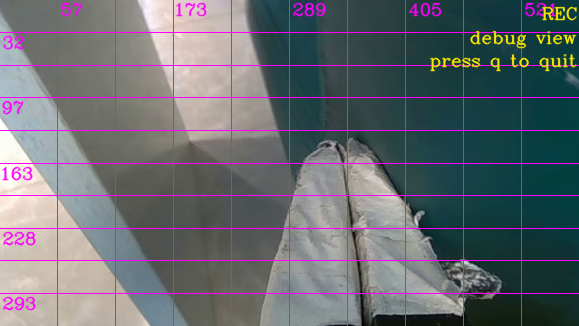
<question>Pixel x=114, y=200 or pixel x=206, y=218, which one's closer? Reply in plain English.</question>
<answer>Pixel x=206, y=218 and pixel x=114, y=200 differ in depth, and the closer of them is pixel x=114, y=200.</answer>
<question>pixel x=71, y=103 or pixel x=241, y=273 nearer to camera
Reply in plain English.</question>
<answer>Measured from the camera, the closer of pixel x=71, y=103 and pixel x=241, y=273 is pixel x=71, y=103.</answer>
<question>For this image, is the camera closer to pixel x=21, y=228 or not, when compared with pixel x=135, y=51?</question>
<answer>No.</answer>
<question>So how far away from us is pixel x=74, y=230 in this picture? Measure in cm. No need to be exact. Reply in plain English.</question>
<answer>The z-distance from the camera to pixel x=74, y=230 is 105 cm.</answer>
